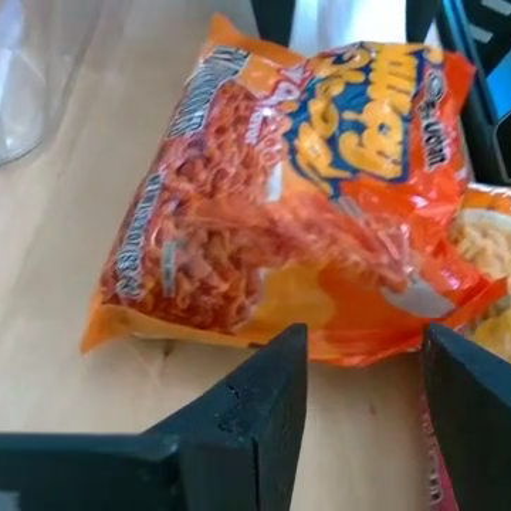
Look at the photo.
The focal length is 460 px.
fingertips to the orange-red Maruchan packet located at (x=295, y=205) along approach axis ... 0.025 m
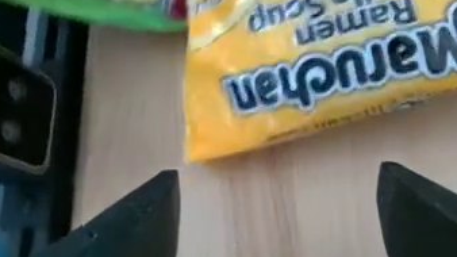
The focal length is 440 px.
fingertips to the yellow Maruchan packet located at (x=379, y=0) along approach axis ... 0.053 m
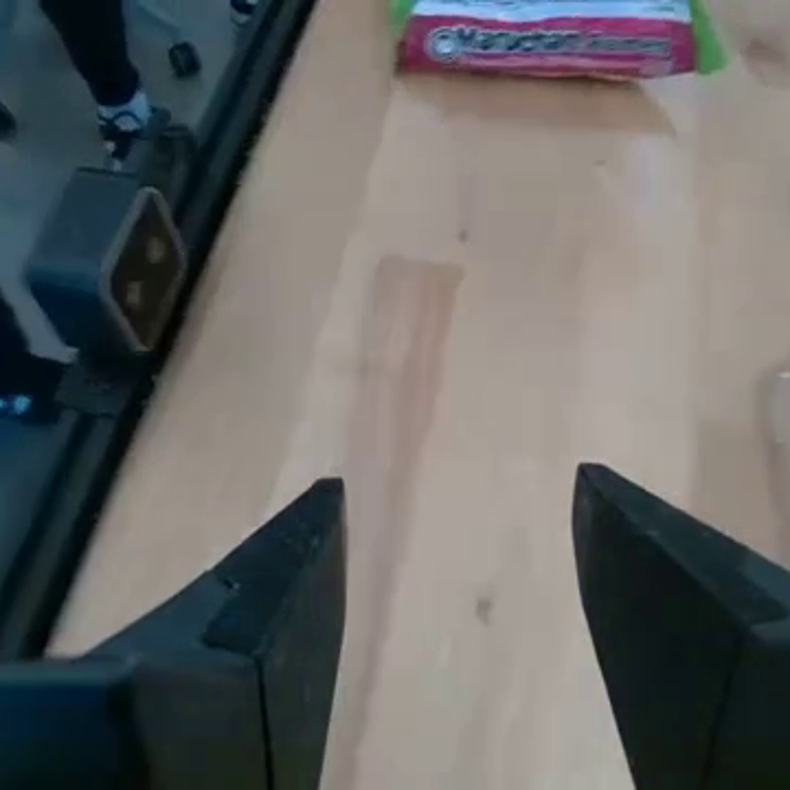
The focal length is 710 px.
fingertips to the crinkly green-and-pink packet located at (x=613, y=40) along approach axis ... 0.254 m
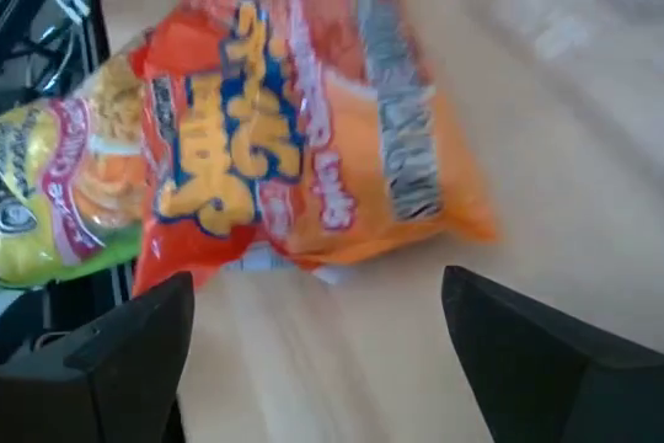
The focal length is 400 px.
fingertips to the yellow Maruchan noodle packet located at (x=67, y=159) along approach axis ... 0.081 m
